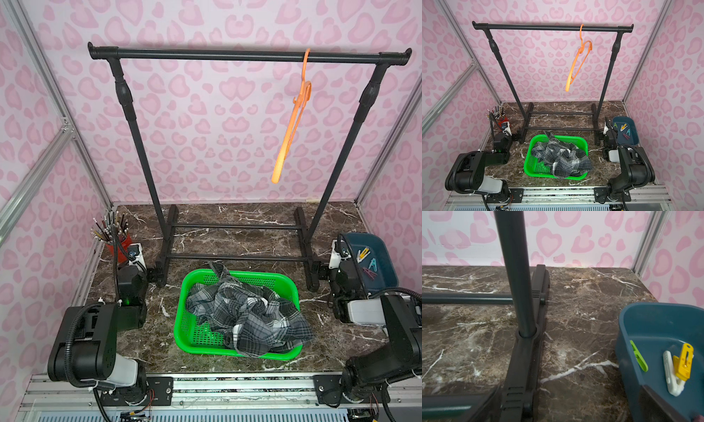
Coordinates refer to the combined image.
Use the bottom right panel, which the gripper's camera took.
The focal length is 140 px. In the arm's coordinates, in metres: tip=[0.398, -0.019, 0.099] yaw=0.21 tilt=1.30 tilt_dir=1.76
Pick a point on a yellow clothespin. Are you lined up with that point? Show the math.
Yellow clothespin: at (684, 362)
Going straight down, the gripper lands at: (566, 418)
Offset right in the picture: about 0.155 m
Offset up in the picture: about 0.054 m
Picture right, in the arm's axes = (cos(yaw), sin(yaw)) = (cos(0.21), sin(0.21)) = (0.978, 0.208)
Picture up, in the arm's axes = (-sin(yaw), cos(yaw)) = (-0.208, 0.978)
Move = offset right * picture right + offset up * picture up = 0.155 * (0.978, 0.208) + 0.054 * (-0.208, 0.978) = (0.140, 0.085) m
Goal = tip + move = (0.398, -0.019) + (0.140, 0.085) = (0.538, 0.066) m
Distance to move = sqrt(0.140^2 + 0.085^2) = 0.164 m
Lined up (within 0.02 m)? 0.164 >= 0.02, so no
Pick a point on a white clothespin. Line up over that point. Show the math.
White clothespin: at (670, 375)
Going straight down, the gripper lands at: (566, 418)
Offset right in the picture: about 0.139 m
Offset up in the picture: about 0.045 m
Picture right, in the arm's axes = (cos(yaw), sin(yaw)) = (cos(0.21), sin(0.21)) = (0.978, 0.208)
Picture up, in the arm's axes = (-sin(yaw), cos(yaw)) = (-0.208, 0.978)
Move = offset right * picture right + offset up * picture up = 0.139 * (0.978, 0.208) + 0.045 * (-0.208, 0.978) = (0.127, 0.073) m
Goal = tip + move = (0.398, -0.019) + (0.127, 0.073) = (0.525, 0.054) m
Distance to move = sqrt(0.127^2 + 0.073^2) = 0.146 m
Already lined up (within 0.02 m)? 0.146 >= 0.02, so no
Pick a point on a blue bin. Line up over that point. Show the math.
Blue bin: at (653, 308)
Going straight down, the gripper lands at: (566, 418)
Offset right in the picture: about 0.130 m
Offset up in the picture: about 0.121 m
Picture right, in the arm's axes = (cos(yaw), sin(yaw)) = (cos(0.21), sin(0.21)) = (0.978, 0.208)
Picture up, in the arm's axes = (-sin(yaw), cos(yaw)) = (-0.208, 0.978)
Move = offset right * picture right + offset up * picture up = 0.130 * (0.978, 0.208) + 0.121 * (-0.208, 0.978) = (0.102, 0.145) m
Goal = tip + move = (0.398, -0.019) + (0.102, 0.145) = (0.500, 0.126) m
Distance to move = sqrt(0.102^2 + 0.145^2) = 0.177 m
Already lined up (within 0.02 m)? 0.177 >= 0.02, so no
